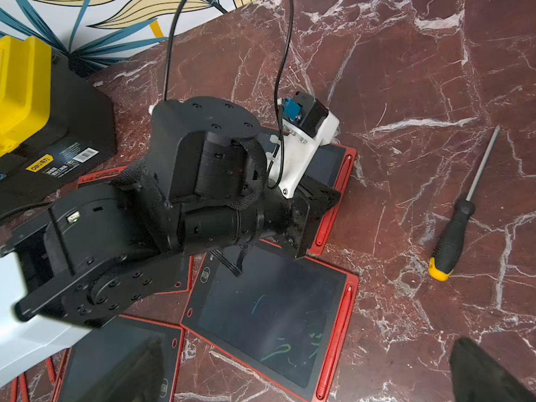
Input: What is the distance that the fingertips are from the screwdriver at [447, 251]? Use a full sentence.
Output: From the fingertips, the distance to the screwdriver at [447, 251] comes to 261mm.
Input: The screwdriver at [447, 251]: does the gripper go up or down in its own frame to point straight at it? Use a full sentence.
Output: In the gripper's own frame, pointing straight at the screwdriver at [447, 251] requires the gripper to move down.
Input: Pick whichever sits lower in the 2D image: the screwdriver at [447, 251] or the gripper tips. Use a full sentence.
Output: The gripper tips are lower in the 2D image.
